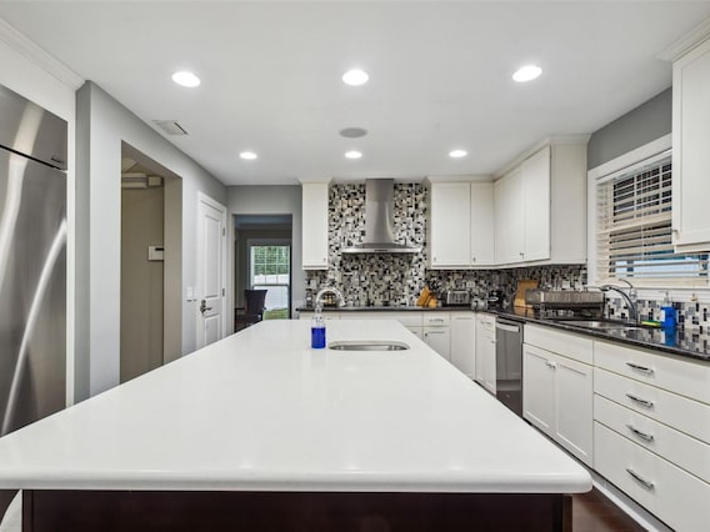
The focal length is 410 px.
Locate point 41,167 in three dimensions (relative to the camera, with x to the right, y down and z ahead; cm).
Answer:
(-163, -51, 208)

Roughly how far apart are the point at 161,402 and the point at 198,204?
3.57 meters

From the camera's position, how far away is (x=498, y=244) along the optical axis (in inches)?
184

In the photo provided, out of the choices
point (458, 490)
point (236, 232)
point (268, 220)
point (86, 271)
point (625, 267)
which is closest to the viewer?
point (458, 490)

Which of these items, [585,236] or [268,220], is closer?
[585,236]

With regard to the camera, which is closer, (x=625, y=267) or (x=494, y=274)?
(x=625, y=267)

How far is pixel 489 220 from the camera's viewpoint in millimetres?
4793

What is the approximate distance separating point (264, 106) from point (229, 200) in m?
2.69

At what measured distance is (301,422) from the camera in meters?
0.87

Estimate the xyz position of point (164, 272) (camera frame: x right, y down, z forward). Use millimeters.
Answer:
(-1822, 66, 3865)

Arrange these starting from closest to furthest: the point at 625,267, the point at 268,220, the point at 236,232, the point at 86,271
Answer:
the point at 86,271 → the point at 625,267 → the point at 268,220 → the point at 236,232

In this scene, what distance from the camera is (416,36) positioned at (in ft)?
6.60

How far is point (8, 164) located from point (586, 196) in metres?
3.87

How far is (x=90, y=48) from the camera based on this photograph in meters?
2.07

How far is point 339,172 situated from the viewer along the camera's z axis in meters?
4.61

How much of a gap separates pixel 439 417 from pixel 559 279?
135 inches

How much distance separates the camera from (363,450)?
0.73m

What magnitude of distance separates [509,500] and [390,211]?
4296 mm

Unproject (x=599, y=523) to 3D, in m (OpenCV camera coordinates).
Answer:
(1.21, 1.28, 2.08)

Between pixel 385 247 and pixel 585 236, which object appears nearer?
pixel 585 236

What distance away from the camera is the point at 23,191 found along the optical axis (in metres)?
1.95

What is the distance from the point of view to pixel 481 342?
4348 millimetres

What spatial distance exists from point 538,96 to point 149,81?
2.44 meters
